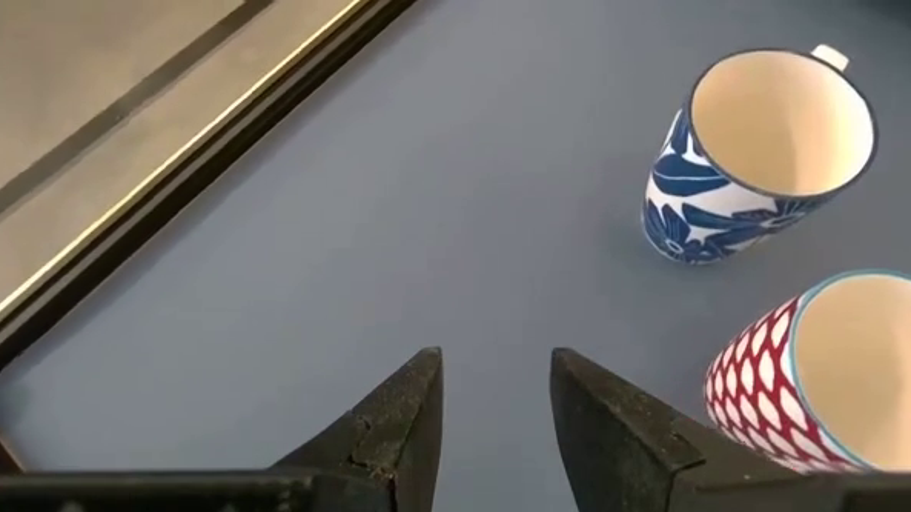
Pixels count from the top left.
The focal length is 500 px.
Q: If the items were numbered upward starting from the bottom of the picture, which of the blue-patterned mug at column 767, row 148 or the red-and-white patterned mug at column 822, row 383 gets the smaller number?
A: the red-and-white patterned mug
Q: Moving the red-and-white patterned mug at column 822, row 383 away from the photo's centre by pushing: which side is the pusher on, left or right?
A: left
